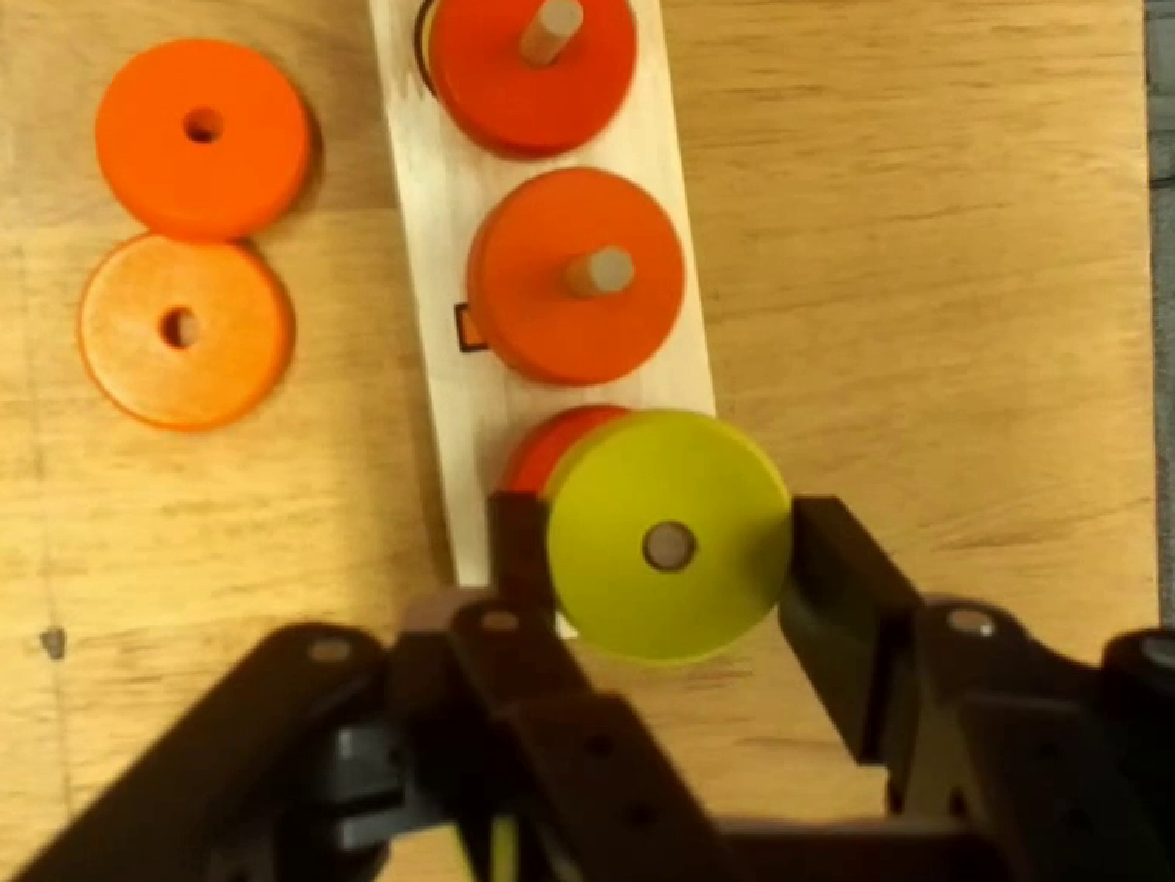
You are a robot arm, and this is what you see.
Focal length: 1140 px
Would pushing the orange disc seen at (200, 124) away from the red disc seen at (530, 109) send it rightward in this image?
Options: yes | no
no
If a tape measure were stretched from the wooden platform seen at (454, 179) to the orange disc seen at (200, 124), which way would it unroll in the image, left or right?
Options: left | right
left
